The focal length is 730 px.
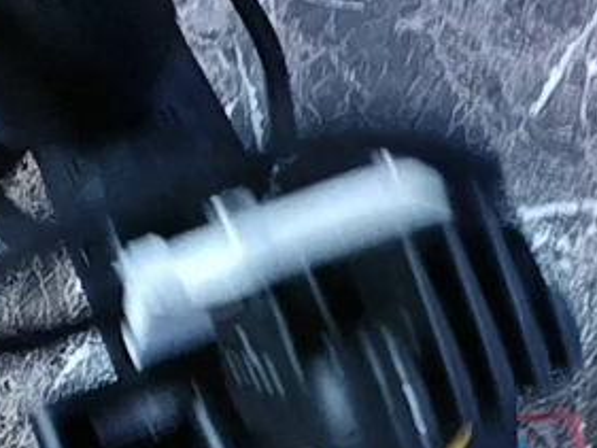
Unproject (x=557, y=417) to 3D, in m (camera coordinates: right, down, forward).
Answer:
(0.098, 0.071, 0.254)

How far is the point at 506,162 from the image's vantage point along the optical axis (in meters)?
0.317

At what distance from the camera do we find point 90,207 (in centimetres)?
16.6

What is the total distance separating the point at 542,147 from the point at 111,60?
0.224 meters

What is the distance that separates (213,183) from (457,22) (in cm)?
24.6

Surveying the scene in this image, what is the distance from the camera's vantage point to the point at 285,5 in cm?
41.7

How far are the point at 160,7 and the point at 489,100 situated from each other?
0.219 m

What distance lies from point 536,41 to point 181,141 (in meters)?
0.236

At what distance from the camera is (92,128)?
0.519ft

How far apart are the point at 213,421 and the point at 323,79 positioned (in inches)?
10.43

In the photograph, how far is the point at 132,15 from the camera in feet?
0.477

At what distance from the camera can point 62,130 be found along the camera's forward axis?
15.6 cm

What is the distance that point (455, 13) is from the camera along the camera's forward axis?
0.372 metres

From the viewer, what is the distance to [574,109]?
0.320m

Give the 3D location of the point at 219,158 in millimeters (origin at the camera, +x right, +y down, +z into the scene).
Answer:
(-19, -16, 176)

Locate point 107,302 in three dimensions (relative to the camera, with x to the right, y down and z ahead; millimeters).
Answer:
(-45, 18, 166)

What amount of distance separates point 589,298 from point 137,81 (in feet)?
0.658

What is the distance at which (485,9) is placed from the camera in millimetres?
367
